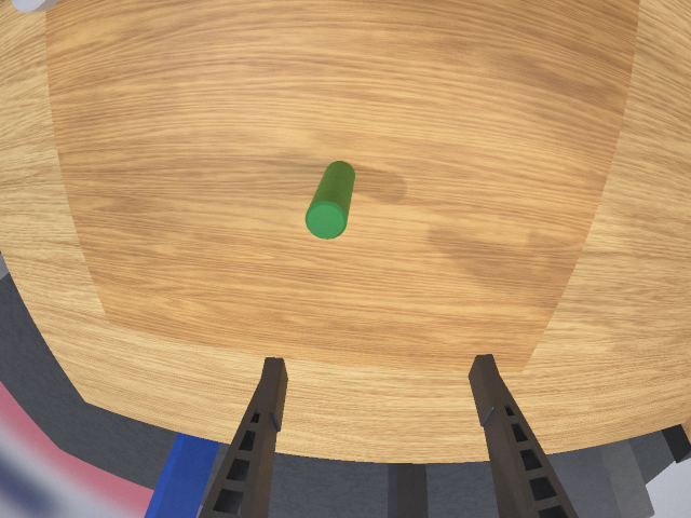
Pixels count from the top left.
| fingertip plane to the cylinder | 7.7 centimeters |
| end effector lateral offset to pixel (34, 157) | 32.5 centimeters left |
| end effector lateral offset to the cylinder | 2.0 centimeters left |
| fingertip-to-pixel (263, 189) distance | 17.1 centimeters |
